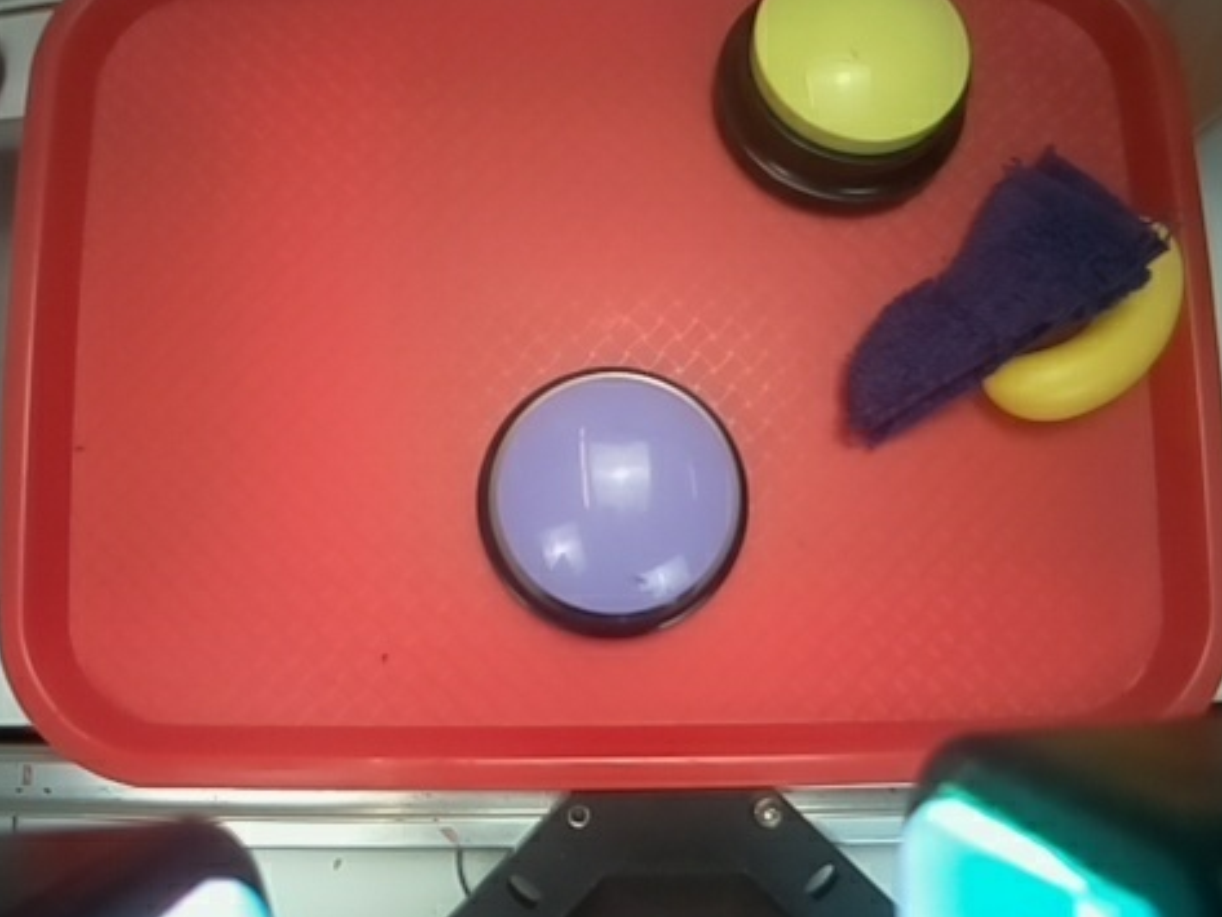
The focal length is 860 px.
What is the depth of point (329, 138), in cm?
29.2
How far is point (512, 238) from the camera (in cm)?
29.1
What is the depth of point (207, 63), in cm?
29.3
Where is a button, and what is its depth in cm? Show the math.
Location: (611, 497)
Endpoints: (521, 408), (707, 595)
Apparent span = sqrt((707 - 521)^2 + (595 - 408)^2) = 264 px
Physical span ≈ 8.0 cm
Depth = focal length * physical span / apparent span = 860 * 8.0 / 264 = 26.1 cm
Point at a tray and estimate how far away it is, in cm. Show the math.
Location: (285, 246)
Endpoints: (9, 361), (1218, 361)
Apparent span = 1218 - 9 = 1209 px
Physical span ≈ 41.2 cm
Depth = focal length * physical span / apparent span = 860 * 41.2 / 1209 = 29.3 cm
